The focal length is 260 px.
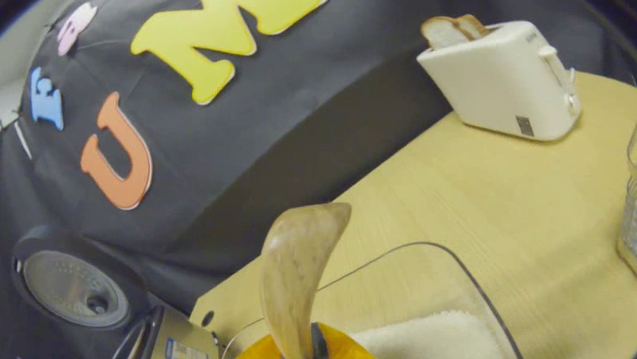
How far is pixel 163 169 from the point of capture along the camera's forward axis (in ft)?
1.839

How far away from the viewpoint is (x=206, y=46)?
16.99 inches

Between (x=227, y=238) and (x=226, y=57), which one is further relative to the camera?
(x=227, y=238)

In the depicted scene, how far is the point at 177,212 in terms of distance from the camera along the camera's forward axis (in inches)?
23.89

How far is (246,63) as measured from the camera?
1.475 ft

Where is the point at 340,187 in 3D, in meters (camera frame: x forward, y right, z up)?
(0.577, 0.048, -0.018)

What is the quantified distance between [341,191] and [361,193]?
0.079m

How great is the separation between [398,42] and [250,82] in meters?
0.288

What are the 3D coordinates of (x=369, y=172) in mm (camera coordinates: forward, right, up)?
(561, 111, 21)

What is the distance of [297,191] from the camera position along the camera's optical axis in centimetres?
57.7

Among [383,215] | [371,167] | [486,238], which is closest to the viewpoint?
[486,238]

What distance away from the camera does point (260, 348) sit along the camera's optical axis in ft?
0.308

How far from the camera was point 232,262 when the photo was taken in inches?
27.12

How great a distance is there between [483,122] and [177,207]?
27.46 inches

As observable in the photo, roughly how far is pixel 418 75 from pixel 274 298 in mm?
501

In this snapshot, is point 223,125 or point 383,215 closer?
point 383,215

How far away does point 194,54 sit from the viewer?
0.441m
